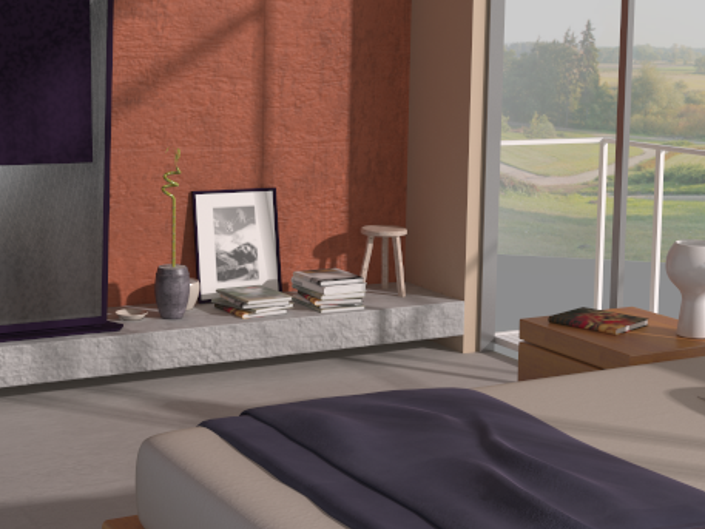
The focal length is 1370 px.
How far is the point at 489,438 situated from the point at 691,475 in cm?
51

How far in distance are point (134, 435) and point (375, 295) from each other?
1.89 meters

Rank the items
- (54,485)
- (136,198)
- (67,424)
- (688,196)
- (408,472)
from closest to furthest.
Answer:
(408,472) < (54,485) < (67,424) < (136,198) < (688,196)

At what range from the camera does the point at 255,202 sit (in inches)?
273

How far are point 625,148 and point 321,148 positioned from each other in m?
1.73

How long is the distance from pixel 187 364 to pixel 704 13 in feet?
60.2

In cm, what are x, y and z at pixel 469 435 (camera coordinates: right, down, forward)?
(31, 45, 364)

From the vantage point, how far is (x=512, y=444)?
357 centimetres

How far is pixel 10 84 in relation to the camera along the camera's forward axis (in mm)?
5827

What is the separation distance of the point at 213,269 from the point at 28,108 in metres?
1.38

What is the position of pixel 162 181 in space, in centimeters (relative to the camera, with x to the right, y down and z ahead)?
(-93, -41, 670)

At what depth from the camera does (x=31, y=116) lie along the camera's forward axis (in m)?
5.89

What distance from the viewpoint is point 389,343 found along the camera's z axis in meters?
6.82

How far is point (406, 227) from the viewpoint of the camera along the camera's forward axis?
7448 millimetres

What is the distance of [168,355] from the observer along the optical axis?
6241mm

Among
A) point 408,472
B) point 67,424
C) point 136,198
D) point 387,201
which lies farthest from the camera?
point 387,201

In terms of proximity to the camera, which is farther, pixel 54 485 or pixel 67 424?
pixel 67 424

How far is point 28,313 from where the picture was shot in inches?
235

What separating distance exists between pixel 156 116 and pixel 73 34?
31.3 inches

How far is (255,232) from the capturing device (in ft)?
22.8

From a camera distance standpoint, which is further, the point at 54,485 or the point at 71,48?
the point at 71,48

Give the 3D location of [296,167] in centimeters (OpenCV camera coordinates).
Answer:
(-29, -50, 706)

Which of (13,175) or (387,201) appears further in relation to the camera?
(387,201)
